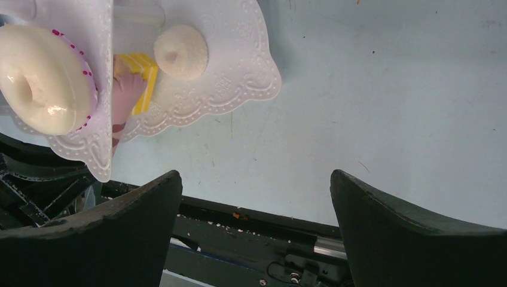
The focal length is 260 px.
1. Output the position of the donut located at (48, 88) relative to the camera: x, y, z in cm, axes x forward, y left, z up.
(14.8, 12.1, 3.2)
